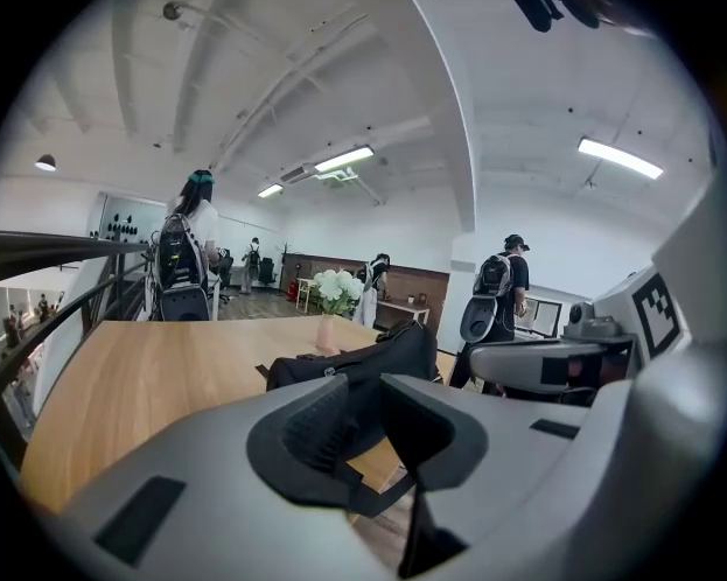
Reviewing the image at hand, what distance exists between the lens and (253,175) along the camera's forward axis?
13.358 ft

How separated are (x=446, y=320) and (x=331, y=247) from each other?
315.1 centimetres

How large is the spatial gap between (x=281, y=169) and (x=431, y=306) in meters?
4.793

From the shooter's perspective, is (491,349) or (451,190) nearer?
(491,349)

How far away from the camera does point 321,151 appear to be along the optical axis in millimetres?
2913

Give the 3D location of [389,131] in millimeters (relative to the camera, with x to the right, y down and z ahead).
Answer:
(399, -2438, 2136)

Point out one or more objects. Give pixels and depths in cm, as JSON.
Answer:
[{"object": "bag", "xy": [349, 365], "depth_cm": 23.0}]

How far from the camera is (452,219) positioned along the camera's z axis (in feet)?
9.681

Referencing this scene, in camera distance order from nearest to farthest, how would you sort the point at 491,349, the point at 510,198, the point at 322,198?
the point at 491,349 → the point at 510,198 → the point at 322,198

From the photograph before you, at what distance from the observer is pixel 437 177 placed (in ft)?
9.331

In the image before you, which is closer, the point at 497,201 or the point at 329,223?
the point at 497,201

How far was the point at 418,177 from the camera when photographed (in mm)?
2993

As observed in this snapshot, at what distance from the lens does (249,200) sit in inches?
183.24

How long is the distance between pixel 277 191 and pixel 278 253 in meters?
2.055

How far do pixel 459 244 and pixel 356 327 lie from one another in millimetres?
2479

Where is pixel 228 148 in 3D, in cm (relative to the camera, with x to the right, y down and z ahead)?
(-298.6, -316.1, 266.4)

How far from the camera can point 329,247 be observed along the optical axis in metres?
4.428

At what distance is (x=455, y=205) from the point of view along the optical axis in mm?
2909
